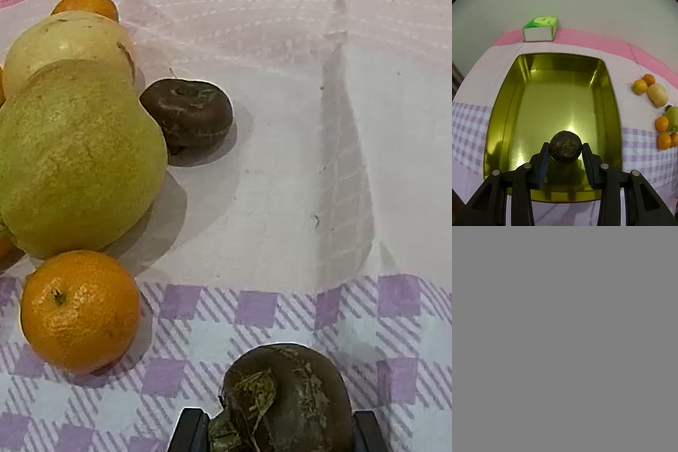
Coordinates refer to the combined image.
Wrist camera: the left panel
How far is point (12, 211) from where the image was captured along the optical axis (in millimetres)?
137

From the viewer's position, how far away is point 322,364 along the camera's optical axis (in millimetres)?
103

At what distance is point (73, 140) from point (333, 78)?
114 millimetres

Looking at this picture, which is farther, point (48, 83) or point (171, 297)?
point (171, 297)

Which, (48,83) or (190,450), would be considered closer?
(190,450)

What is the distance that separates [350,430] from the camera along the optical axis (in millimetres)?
95

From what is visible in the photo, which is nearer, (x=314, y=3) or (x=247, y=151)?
(x=247, y=151)

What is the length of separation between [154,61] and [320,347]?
0.566 feet

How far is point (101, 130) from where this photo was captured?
0.134 meters

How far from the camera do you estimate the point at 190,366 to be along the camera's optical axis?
0.147 meters

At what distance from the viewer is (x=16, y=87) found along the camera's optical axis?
0.198 meters

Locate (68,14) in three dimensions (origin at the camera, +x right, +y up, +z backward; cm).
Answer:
(-7.4, 9.9, -20.7)

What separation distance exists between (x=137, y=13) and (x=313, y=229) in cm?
19.3

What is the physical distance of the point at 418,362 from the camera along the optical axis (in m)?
0.118

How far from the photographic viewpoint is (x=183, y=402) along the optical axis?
0.460 feet

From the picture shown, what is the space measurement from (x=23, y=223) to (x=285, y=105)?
11.8 cm

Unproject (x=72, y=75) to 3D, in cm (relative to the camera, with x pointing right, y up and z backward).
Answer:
(-4.7, 4.6, -14.1)
